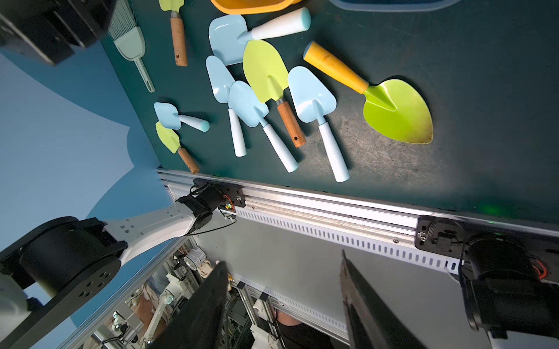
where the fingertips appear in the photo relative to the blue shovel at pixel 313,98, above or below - below
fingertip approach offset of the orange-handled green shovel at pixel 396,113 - 225 millimetres
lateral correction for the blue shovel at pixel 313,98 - right
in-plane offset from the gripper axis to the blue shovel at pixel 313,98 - right: 49 millimetres; up: 34 millimetres
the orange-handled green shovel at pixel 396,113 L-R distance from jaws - right: 164 millimetres
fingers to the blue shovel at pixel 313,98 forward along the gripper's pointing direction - 275 millimetres
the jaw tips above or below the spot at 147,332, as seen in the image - above
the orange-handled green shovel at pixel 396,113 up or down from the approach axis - up
